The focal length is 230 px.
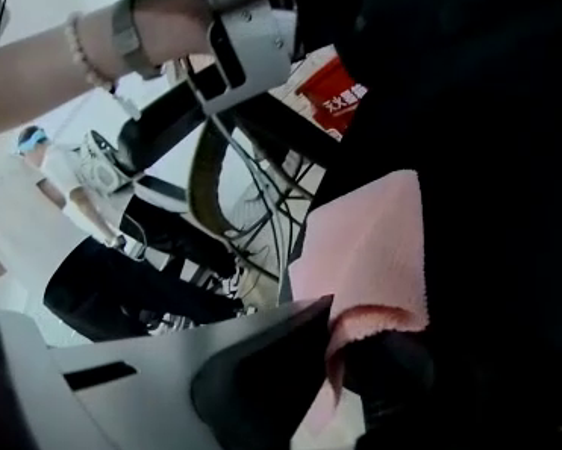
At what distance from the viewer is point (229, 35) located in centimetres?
9.3

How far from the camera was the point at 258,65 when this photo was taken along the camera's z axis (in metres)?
0.105

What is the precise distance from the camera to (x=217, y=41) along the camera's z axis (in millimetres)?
97

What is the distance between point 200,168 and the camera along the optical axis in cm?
55.1

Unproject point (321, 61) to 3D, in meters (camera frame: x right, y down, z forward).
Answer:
(0.140, -0.667, 0.781)

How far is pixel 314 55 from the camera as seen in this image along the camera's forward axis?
0.773 metres

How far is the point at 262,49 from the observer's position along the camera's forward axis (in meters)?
0.098

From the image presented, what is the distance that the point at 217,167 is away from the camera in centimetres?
59.7

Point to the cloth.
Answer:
(374, 249)

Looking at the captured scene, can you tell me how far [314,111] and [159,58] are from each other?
805 millimetres

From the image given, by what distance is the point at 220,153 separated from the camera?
1.890 feet

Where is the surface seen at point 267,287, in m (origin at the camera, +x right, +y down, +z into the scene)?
(-0.083, 0.354, 1.349)
